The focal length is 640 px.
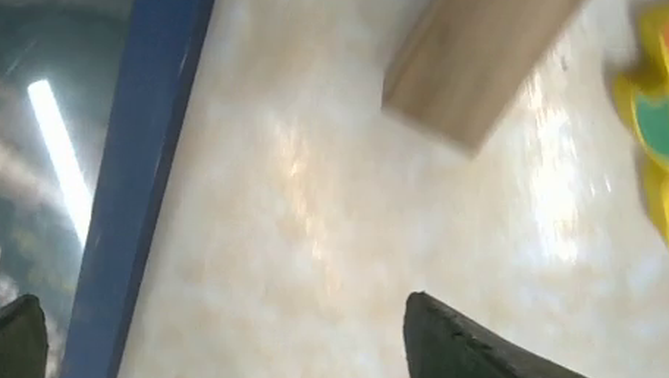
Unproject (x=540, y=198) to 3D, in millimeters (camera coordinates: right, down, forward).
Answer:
(67, 3, 222)

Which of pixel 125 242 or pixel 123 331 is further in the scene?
pixel 123 331

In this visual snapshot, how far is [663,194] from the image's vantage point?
0.654ft

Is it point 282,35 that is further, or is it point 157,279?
point 157,279

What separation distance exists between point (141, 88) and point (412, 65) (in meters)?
0.093

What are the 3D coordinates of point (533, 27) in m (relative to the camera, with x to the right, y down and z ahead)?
(0.050, -0.041, 0.172)

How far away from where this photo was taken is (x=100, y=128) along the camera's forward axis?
223mm

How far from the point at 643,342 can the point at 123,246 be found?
19.4 cm

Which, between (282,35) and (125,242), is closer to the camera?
(282,35)

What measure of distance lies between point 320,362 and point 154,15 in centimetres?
15.0

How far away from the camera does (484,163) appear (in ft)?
0.719

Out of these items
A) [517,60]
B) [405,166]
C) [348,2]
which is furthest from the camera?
[405,166]

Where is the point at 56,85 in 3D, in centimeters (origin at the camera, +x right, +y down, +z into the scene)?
(-10.1, -3.8, 22.0)

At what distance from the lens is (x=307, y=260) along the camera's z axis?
24.1 cm

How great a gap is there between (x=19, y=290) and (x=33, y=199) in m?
0.049

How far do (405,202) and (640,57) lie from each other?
82mm

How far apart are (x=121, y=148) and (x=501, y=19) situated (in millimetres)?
133

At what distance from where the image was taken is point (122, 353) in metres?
0.271

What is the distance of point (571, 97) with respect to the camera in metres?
0.208

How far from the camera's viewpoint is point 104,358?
0.851 ft

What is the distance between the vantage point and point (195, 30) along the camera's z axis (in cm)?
20.1

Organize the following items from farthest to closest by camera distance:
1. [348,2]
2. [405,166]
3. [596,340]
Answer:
[596,340] > [405,166] > [348,2]

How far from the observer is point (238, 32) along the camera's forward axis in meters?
0.208
